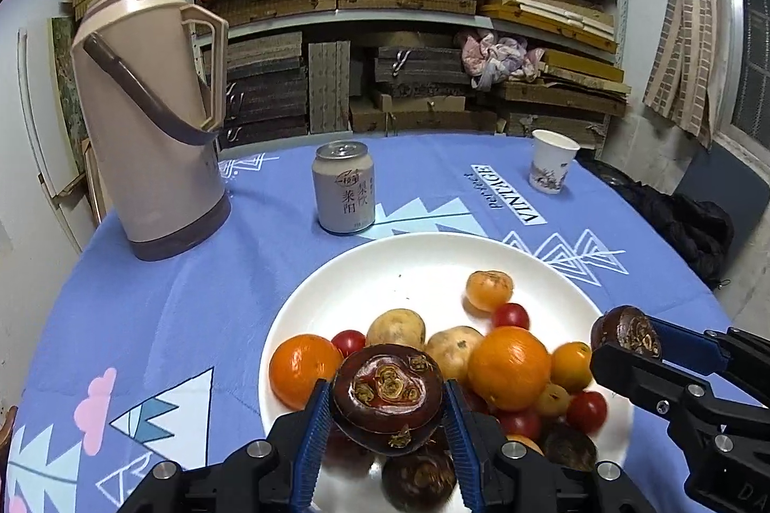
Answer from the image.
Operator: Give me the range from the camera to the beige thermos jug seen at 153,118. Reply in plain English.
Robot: Around 21.9 cm.
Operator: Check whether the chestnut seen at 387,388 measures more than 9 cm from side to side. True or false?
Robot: false
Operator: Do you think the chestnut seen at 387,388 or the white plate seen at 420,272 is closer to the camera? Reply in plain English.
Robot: The chestnut sits closer.
